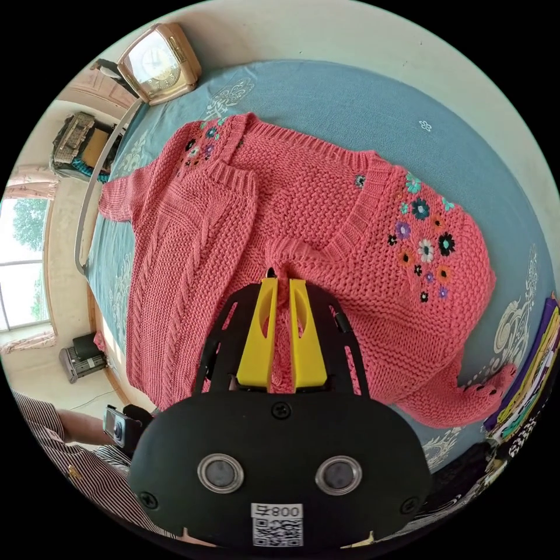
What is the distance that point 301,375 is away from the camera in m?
0.061

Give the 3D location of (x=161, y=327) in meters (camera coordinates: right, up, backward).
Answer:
(-0.202, -0.072, -0.224)

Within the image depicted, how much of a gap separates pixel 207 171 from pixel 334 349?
0.719 ft

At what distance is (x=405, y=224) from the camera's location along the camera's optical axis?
126 millimetres

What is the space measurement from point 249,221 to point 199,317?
5.41 inches

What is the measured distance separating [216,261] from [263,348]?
14.7 cm

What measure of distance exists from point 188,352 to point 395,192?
0.327 meters

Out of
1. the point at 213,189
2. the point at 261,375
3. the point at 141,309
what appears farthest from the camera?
the point at 141,309

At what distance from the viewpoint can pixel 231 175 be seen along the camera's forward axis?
0.520 feet

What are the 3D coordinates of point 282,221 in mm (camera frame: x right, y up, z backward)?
(0, 65, -164)

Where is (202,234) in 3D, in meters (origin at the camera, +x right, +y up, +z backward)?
(-0.100, 0.063, -0.184)

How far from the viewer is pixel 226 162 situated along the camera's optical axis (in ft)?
0.552

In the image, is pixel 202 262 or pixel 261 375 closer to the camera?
pixel 261 375

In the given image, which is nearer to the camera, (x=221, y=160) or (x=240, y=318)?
(x=240, y=318)

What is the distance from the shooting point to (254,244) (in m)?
0.176

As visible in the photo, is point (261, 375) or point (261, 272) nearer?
point (261, 375)

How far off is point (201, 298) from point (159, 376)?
22.8cm

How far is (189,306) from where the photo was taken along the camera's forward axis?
0.663 feet

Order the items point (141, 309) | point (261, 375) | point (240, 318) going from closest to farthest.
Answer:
point (261, 375), point (240, 318), point (141, 309)

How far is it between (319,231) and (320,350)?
0.120m

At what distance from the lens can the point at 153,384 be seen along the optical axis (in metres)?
0.253

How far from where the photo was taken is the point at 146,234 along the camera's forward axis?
0.709ft

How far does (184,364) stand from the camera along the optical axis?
0.713ft
